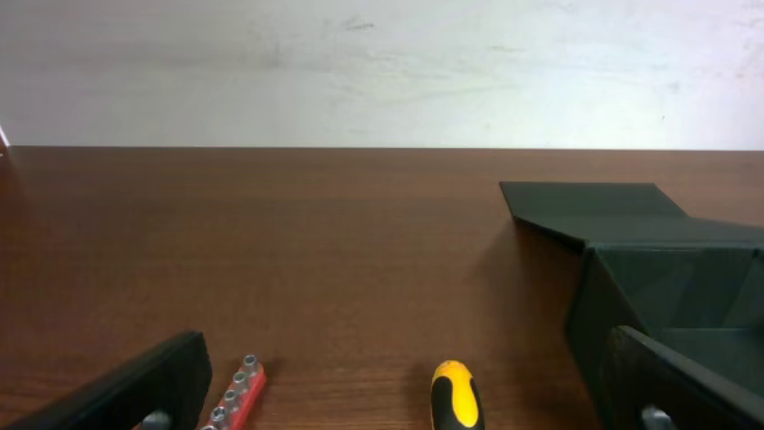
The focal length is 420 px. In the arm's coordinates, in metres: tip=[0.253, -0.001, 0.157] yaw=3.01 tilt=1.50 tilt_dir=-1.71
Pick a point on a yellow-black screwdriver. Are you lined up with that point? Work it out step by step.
Yellow-black screwdriver: pixel (457, 415)
Where the gripper would land if it went straight down: below the picture
Gap right in the picture ≈ 0.031 m
Gap up in the picture ≈ 0.077 m
Picture right, in the arm's axes = (cos(yaw), sin(yaw)) = (cos(3.01), sin(3.01)) = (-0.991, 0.131)
Picture up, in the arm's axes = (-sin(yaw), cos(yaw)) = (-0.131, -0.991)
Move = gap right * picture right + gap up * picture up = 0.031 * (-0.991, 0.131) + 0.077 * (-0.131, -0.991) = (-0.041, -0.072) m
New position = tip + move = (0.253, -0.001) + (-0.041, -0.072) = (0.212, -0.073) m
Length of the move = sqrt((-0.041)^2 + (-0.072)^2) = 0.083 m
Lined up (within 0.02 m)? 0.083 >= 0.02, so no
